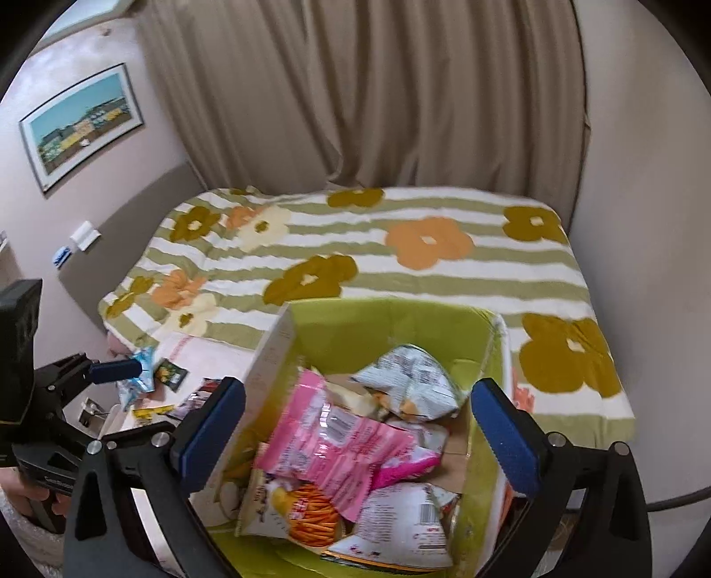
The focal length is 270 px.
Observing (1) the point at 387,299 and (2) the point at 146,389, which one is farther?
(2) the point at 146,389

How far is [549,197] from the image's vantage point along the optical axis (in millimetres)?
928

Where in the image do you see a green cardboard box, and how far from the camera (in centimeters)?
[391, 318], 30.5 centimeters

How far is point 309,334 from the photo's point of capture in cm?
33.4

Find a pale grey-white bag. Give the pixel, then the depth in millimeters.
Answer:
[413,378], 258 millimeters

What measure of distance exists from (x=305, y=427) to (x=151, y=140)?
1.838 metres

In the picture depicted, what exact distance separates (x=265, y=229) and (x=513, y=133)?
1159 millimetres

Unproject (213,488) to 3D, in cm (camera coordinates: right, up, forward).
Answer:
(-13.9, -18.2, 19.4)

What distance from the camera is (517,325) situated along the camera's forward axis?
0.528 meters

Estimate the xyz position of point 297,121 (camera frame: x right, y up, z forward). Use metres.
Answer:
(-0.291, 0.912, 1.123)

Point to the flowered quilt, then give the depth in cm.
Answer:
[445, 267], 75.2 cm

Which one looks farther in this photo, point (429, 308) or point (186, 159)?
point (186, 159)

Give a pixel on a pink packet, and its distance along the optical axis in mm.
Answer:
(342, 438), 213 mm

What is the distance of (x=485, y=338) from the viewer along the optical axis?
0.872ft

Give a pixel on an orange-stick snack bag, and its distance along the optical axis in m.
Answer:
(298, 518), 0.192 m

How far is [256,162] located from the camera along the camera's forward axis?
140.5 centimetres

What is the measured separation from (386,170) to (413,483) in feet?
4.246

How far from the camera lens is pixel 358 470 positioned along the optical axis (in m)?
0.205

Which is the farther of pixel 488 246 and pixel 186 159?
pixel 186 159

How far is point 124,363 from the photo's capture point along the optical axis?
169 mm

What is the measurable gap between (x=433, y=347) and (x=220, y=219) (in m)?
1.315

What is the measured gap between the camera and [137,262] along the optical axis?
108.4 cm
